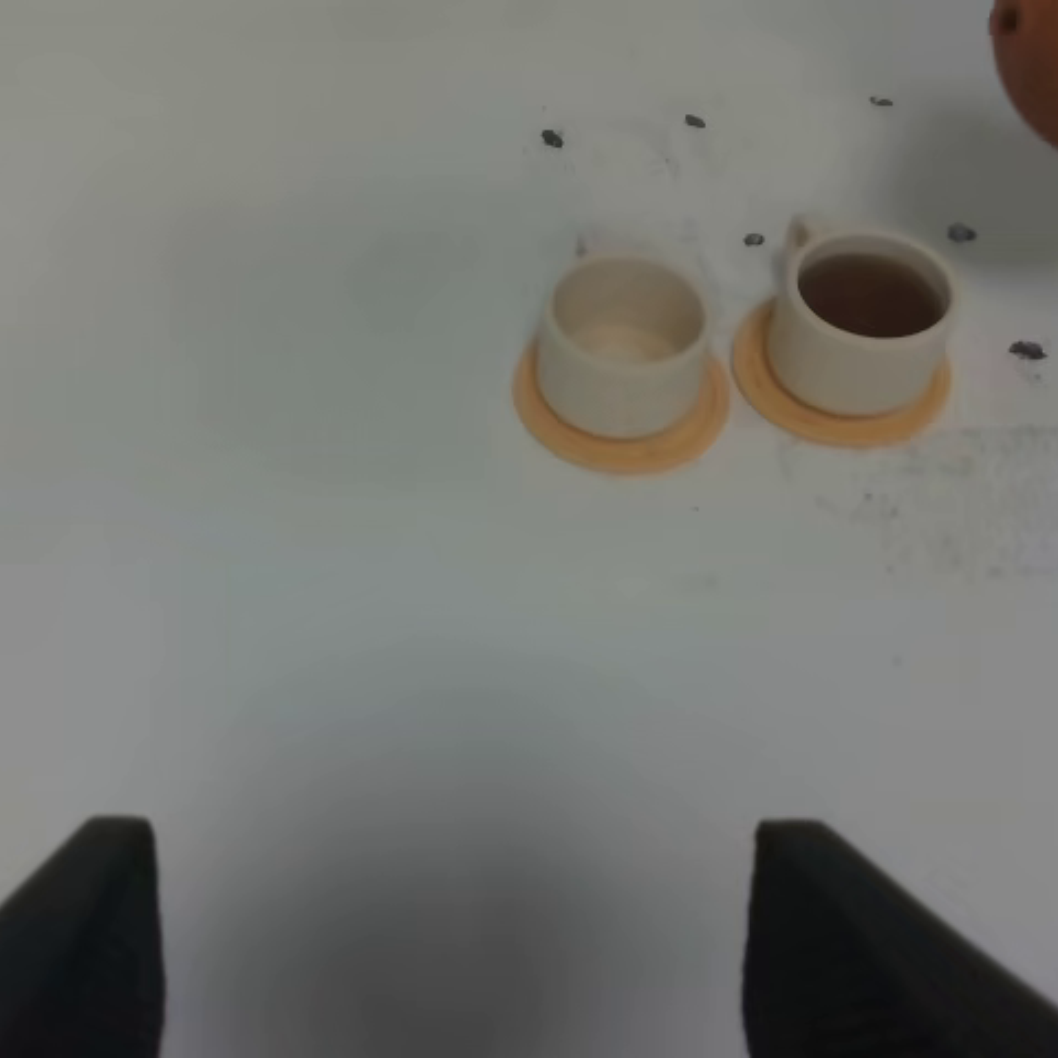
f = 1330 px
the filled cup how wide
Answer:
about 2.1 in
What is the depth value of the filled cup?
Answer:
about 17.9 in
